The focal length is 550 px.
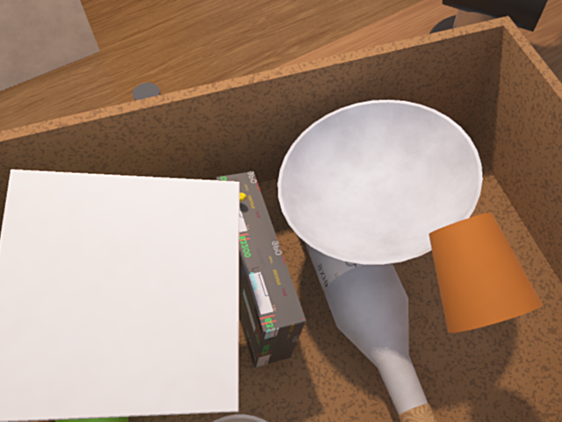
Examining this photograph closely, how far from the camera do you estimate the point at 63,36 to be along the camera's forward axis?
1.686m

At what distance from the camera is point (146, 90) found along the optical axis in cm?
63.5

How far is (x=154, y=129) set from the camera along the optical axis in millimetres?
551

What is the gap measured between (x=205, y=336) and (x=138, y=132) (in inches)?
9.29

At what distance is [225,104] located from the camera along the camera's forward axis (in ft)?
1.804

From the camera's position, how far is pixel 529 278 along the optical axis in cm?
60.1

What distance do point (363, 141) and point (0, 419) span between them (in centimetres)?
40.2

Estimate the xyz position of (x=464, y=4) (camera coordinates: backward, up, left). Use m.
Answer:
(-0.662, 0.250, -0.223)

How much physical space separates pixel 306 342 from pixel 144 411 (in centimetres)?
22.6

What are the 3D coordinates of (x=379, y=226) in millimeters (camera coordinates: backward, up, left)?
(-539, -15, -97)

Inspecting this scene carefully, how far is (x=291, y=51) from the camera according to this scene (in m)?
1.778

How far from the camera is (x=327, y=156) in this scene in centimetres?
58.1

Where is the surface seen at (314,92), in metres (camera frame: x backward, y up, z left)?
(-0.574, 0.122, -0.035)

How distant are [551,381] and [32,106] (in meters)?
1.585

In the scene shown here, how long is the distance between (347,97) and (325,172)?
0.088m

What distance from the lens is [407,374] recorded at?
49.8 centimetres

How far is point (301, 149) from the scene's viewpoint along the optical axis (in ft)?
1.859
